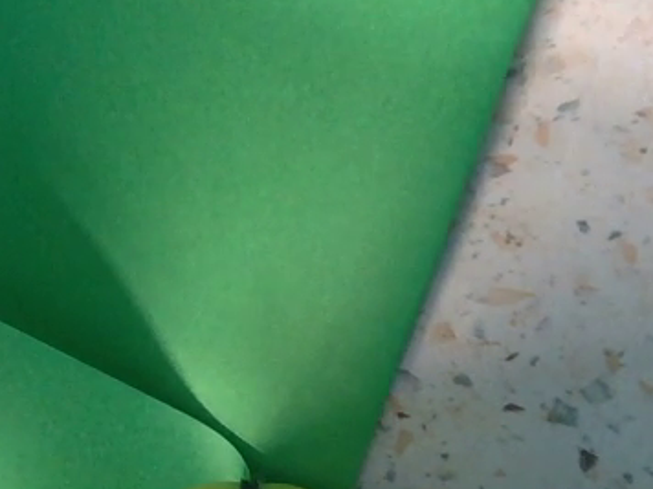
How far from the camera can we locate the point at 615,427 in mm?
83

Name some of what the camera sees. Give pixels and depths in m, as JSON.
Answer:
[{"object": "paper", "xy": [206, 85], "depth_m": 0.093}]

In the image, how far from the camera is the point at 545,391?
0.09 metres

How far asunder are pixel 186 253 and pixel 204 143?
0.58 inches

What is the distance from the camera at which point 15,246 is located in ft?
0.34

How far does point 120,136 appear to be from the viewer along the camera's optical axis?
0.318 ft

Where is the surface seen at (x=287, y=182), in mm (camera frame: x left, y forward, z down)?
(5, 91, -8)

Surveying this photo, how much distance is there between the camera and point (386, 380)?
0.09 m

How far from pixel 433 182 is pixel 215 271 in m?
0.03

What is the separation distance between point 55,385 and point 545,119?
0.07 metres

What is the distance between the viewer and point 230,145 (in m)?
0.09

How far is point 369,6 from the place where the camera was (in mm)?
87

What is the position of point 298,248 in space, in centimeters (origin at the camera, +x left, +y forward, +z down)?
(0.4, 9.1, 0.0)

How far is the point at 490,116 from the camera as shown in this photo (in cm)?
8.5

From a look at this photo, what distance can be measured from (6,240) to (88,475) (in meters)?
0.04
